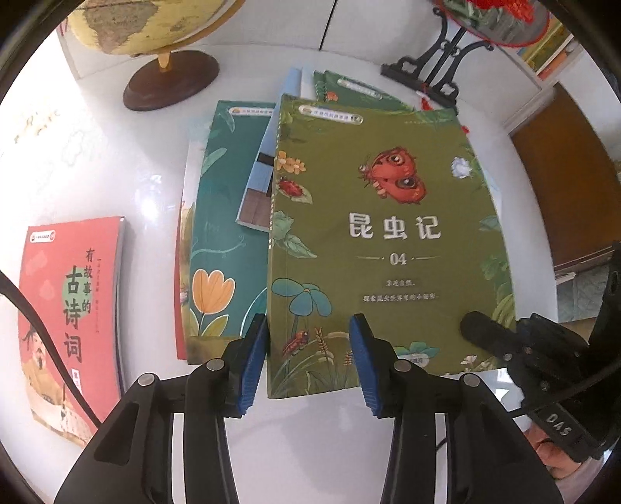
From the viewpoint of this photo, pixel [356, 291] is 13.5cm away.
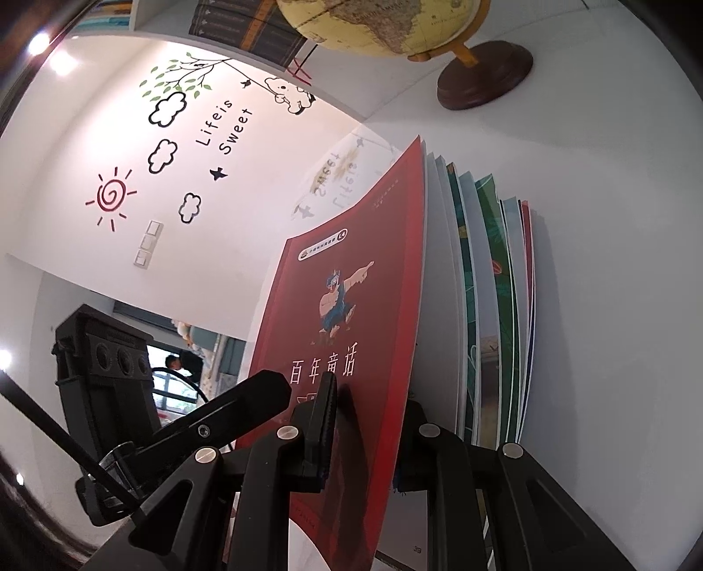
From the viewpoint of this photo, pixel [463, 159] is 19.0cm away.
